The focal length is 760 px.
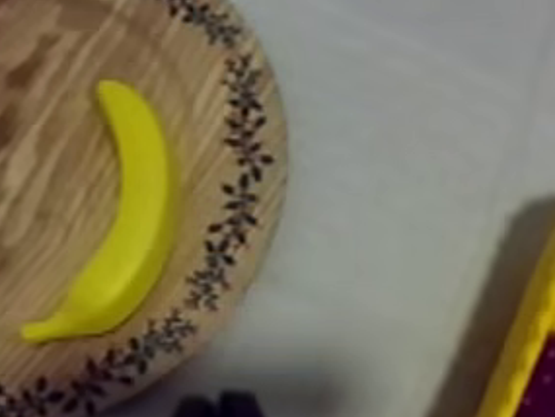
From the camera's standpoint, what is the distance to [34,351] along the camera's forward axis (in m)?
0.35

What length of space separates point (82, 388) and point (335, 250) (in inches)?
5.88

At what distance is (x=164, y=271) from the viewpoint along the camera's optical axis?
1.231ft

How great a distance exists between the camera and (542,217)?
0.42 meters

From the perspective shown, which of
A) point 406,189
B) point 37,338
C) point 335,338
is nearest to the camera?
point 37,338

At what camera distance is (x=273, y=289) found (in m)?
0.39

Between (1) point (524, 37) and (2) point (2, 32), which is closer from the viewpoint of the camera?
(2) point (2, 32)

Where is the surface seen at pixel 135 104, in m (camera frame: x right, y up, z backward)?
(-0.073, 0.054, -0.382)

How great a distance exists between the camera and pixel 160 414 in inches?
14.19

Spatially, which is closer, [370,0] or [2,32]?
[2,32]

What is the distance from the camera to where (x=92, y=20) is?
0.43m

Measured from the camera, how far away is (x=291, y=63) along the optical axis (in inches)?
17.17

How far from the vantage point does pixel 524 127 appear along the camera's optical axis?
0.44 m

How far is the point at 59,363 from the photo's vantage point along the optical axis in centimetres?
35.4

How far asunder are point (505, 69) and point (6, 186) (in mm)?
304

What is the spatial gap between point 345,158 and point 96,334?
16.6cm

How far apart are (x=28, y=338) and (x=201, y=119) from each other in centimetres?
14.8

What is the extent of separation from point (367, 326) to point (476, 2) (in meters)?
0.23

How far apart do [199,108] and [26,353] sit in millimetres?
160

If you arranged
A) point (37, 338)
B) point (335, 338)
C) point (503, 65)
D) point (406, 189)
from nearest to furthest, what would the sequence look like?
point (37, 338) < point (335, 338) < point (406, 189) < point (503, 65)

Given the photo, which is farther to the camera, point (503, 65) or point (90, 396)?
point (503, 65)

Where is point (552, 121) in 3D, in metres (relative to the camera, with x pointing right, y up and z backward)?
(0.170, 0.055, -0.446)

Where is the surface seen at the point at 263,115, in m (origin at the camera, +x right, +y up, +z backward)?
(-0.007, 0.050, -0.408)
